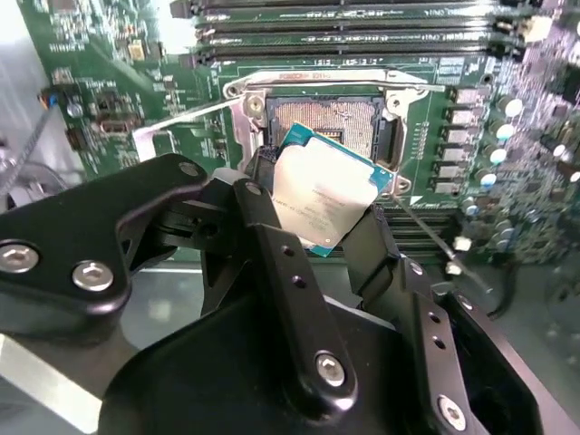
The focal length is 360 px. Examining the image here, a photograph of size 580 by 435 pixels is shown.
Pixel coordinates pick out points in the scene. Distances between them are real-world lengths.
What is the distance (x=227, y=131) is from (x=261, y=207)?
0.104m

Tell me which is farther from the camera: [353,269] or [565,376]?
[565,376]

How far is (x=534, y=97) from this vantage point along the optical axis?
177 millimetres

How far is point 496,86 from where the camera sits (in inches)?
6.87

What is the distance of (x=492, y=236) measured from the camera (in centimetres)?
22.8

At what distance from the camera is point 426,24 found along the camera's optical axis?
0.159 metres

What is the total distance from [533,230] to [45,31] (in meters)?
0.293

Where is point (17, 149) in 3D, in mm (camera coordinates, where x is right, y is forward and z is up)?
(-172, 224, 42)

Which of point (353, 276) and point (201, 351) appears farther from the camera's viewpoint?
point (353, 276)

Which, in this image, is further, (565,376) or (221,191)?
(565,376)

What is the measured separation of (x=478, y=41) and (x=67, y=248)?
181mm

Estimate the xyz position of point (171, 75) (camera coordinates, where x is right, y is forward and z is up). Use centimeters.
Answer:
(-5.9, 18.0, 7.0)

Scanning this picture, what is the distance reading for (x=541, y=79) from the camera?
171mm

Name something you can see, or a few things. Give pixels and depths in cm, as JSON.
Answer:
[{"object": "chip", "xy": [327, 195], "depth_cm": 14.8}, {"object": "open socket", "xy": [334, 118], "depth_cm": 18.5}]

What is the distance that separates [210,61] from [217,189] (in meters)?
0.087

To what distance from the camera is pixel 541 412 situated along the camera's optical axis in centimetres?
8.0

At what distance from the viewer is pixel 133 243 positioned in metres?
0.088

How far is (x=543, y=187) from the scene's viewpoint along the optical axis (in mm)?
206
